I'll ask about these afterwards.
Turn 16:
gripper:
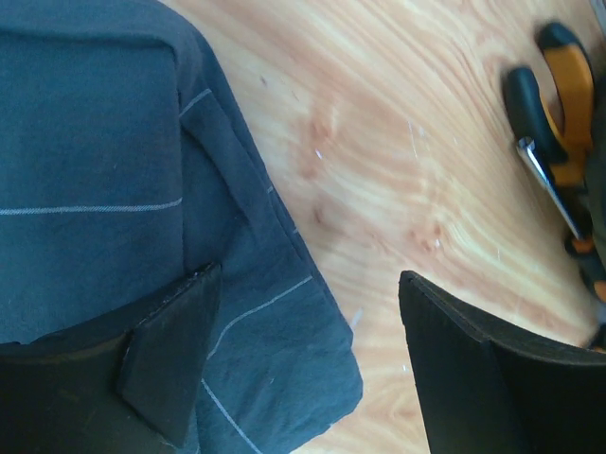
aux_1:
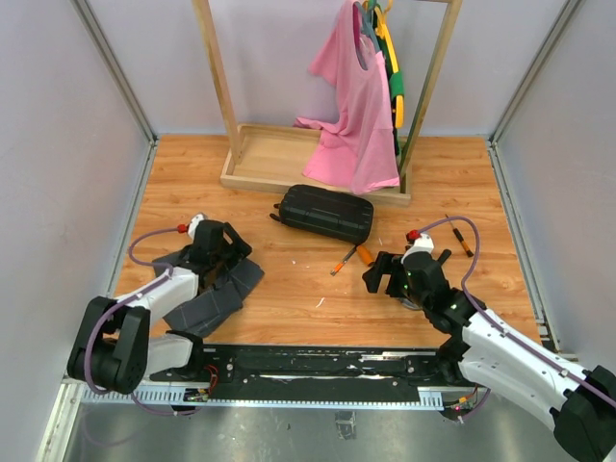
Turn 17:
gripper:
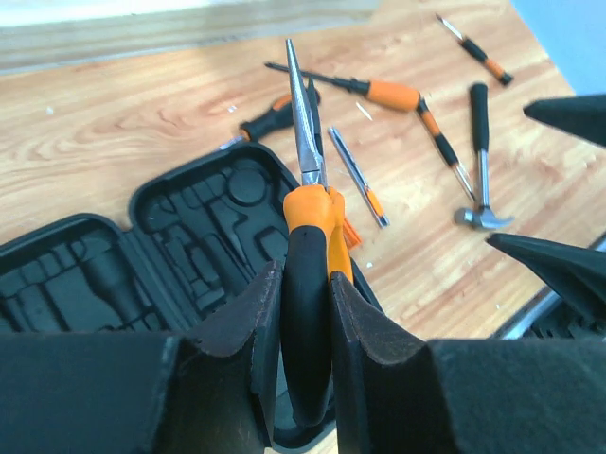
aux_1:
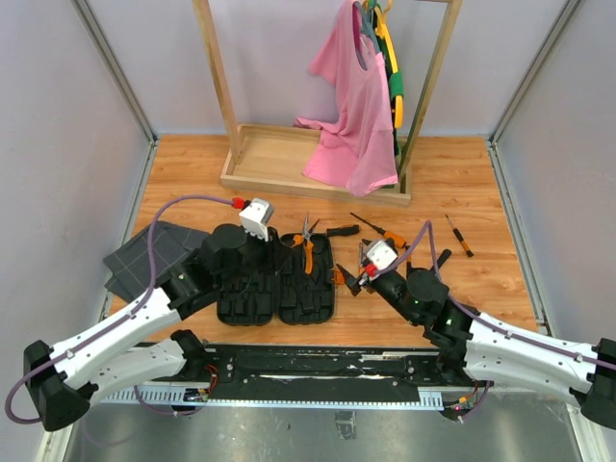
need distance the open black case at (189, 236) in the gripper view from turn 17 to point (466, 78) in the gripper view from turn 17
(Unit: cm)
43.4 cm
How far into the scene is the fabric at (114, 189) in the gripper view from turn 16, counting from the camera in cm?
12.3 cm, roughly.
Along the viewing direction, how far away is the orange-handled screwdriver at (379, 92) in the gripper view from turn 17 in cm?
That's 43.1 cm.
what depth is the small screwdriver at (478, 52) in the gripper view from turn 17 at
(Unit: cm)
It's 52.0 cm away.
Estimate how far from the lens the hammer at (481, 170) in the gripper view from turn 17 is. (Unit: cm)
45.7 cm.
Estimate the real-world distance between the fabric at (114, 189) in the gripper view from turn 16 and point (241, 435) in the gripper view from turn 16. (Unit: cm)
About 12.0 cm.
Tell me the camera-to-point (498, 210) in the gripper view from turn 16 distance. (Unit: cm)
22.7 cm or so.
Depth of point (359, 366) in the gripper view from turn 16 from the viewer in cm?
Depth: 20.1 cm.
